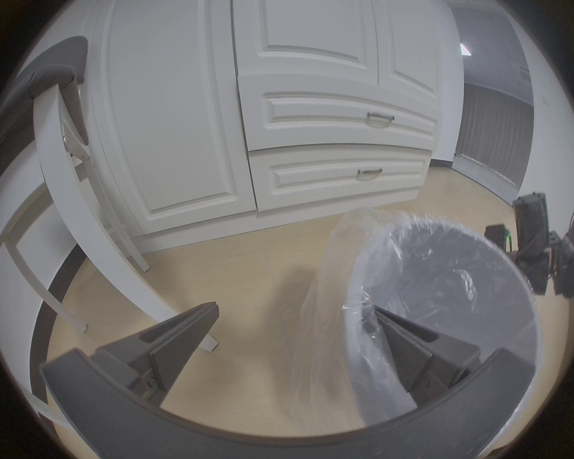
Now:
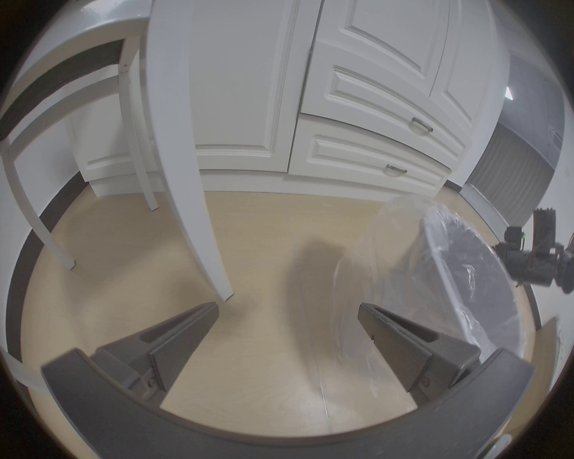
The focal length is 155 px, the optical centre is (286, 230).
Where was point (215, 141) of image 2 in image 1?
[182, 199]
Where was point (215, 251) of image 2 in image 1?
[171, 315]
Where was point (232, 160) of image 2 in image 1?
[202, 211]
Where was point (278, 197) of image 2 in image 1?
[256, 235]
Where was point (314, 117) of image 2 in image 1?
[263, 150]
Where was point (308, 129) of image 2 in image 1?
[262, 163]
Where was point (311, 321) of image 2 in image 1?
[297, 362]
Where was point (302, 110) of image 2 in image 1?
[249, 148]
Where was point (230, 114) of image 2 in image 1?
[187, 172]
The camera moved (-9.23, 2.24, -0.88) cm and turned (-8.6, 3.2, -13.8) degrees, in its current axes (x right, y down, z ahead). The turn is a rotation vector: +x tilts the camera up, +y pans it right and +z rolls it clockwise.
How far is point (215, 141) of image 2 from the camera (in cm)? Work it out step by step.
In image 1: (182, 199)
Lens distortion: too large to triangulate
Depth ~ 35.7 cm
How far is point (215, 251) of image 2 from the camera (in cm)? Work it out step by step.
In image 1: (171, 315)
Lens distortion: too large to triangulate
Depth ~ 16.4 cm
